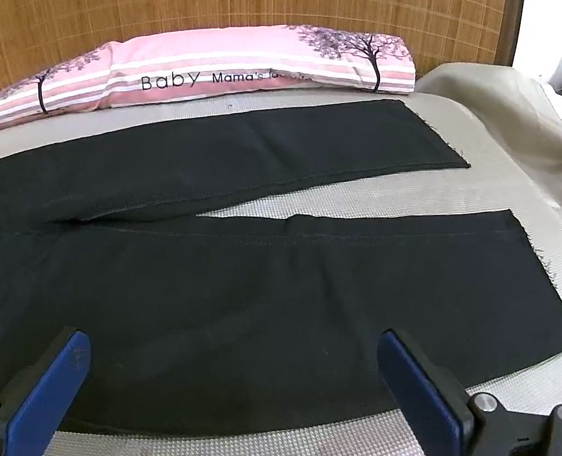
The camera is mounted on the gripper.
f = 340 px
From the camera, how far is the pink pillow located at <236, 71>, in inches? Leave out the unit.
19.7
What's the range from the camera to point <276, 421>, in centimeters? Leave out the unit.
20.3
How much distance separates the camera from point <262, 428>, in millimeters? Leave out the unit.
199
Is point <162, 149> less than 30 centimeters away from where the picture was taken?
nope
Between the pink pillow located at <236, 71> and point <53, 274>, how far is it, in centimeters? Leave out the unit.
40.2
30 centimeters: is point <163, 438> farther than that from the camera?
nope
